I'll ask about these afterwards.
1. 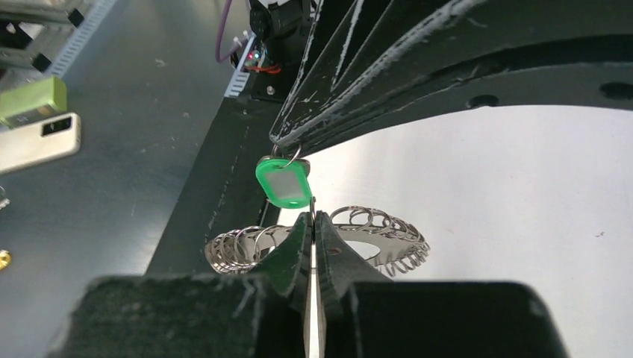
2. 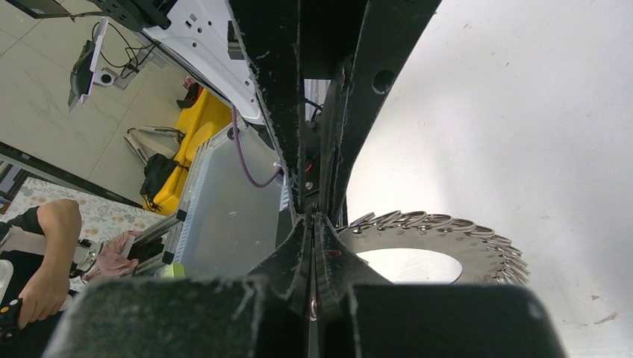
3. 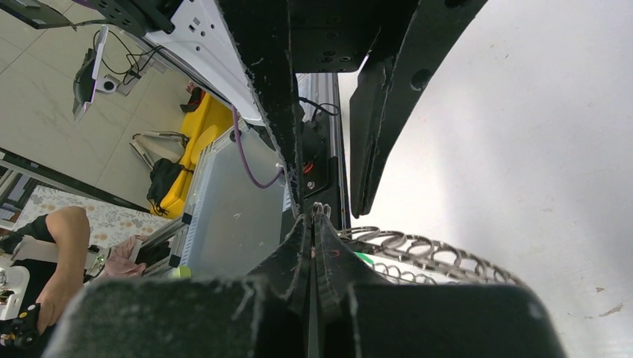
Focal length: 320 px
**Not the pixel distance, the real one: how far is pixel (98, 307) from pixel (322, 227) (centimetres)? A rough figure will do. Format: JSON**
{"estimate_cm": 9}

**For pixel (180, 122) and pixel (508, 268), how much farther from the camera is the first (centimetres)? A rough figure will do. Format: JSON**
{"estimate_cm": 274}

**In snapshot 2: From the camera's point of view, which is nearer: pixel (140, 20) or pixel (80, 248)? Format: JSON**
{"estimate": "pixel (140, 20)"}

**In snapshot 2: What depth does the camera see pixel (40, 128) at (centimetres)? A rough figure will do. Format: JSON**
{"estimate_cm": 222}

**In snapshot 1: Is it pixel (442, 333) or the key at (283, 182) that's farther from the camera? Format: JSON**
{"estimate": "key at (283, 182)"}

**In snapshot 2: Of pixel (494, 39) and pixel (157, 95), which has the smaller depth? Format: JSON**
{"estimate": "pixel (494, 39)"}

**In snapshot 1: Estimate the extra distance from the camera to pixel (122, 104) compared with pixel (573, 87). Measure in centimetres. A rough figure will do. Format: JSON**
{"estimate_cm": 48}

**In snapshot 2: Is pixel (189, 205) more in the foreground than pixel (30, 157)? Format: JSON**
{"estimate": true}

